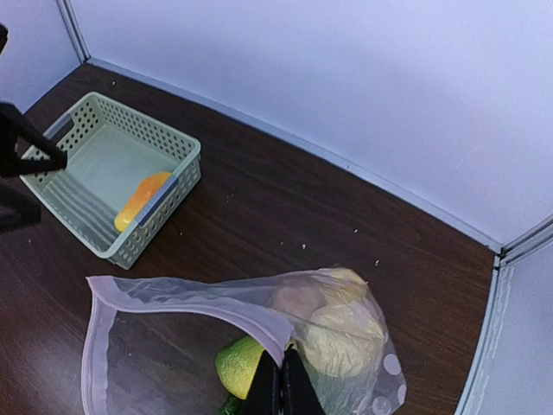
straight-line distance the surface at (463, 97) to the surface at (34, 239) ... 27.8 in
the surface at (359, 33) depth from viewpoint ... 13.1 in
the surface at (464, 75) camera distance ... 11.7 in
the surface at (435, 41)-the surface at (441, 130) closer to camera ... The surface at (435, 41)
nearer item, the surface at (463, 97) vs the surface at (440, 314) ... The surface at (463, 97)
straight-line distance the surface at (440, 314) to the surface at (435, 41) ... 15.1 in
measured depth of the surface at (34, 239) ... 15.1 in
